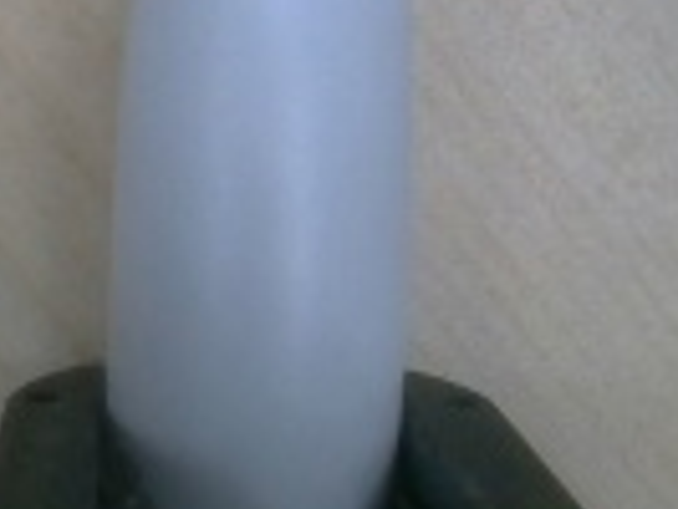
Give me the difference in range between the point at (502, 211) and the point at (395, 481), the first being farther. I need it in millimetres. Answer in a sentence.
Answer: The front-to-back separation from the point at (395, 481) back to the point at (502, 211) is 28 mm.
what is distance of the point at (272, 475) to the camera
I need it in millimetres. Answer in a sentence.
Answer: From the lens, the point at (272, 475) is about 83 mm away.
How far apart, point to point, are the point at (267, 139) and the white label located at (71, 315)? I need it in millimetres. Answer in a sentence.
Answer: The camera can't see the white label from here.
